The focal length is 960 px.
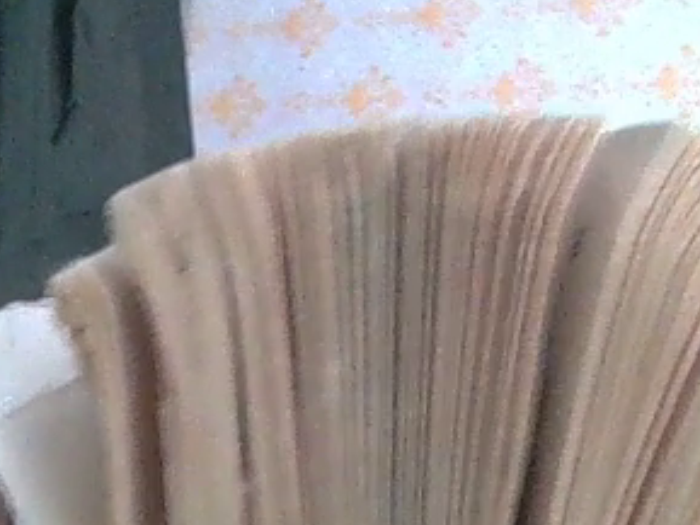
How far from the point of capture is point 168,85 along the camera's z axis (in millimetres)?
545

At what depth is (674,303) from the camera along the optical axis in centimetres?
7.2

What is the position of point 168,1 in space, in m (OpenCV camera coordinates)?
(-0.104, -0.147, 0.544)

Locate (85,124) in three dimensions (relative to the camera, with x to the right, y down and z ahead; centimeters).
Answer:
(-12.9, -6.7, 45.9)

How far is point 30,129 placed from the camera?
1.346 feet

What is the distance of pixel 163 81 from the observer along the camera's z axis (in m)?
0.538

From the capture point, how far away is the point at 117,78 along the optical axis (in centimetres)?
48.7

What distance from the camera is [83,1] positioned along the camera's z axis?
45.3 cm

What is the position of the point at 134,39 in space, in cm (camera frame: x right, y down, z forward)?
(-11.4, -11.8, 50.5)

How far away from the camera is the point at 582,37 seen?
0.814 meters

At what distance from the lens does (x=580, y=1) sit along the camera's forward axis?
82.1 centimetres

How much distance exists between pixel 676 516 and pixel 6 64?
0.374 m

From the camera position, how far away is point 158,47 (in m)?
0.533
